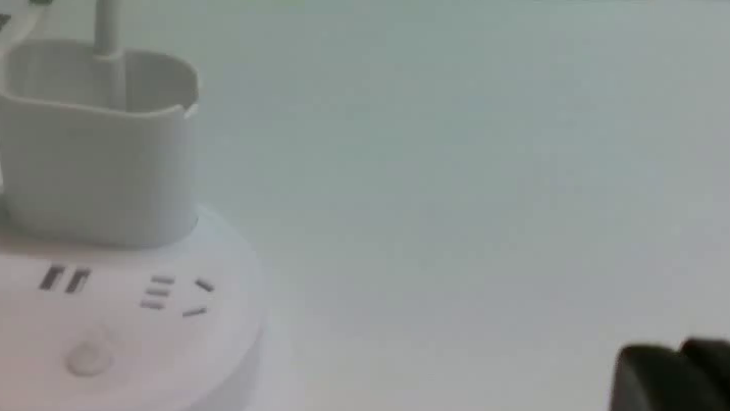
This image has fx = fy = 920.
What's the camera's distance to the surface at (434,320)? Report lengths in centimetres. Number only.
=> 36.0
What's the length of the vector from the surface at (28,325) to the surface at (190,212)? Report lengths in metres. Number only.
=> 0.070
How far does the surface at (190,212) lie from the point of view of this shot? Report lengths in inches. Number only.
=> 13.1
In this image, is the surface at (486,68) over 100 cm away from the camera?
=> no
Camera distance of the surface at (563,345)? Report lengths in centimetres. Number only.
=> 35.7
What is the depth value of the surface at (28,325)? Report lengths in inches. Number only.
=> 11.4
